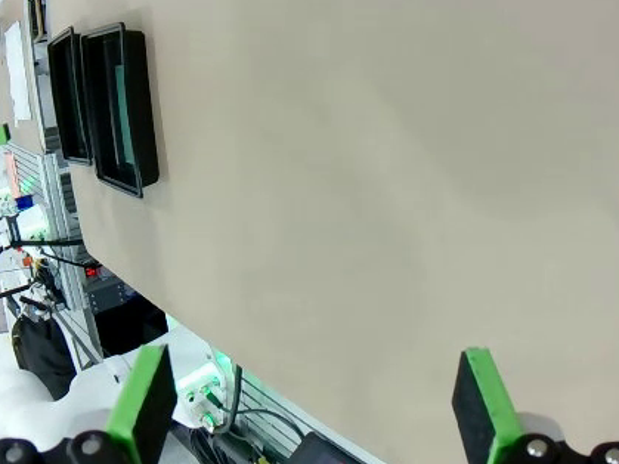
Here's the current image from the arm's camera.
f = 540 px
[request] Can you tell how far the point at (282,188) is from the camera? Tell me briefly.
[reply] Looks like 400 mm.
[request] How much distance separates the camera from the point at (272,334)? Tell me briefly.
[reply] 472 mm or so.
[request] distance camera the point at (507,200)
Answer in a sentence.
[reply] The camera is 257 mm from the point at (507,200).
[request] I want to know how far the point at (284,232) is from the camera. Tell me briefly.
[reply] About 413 mm.
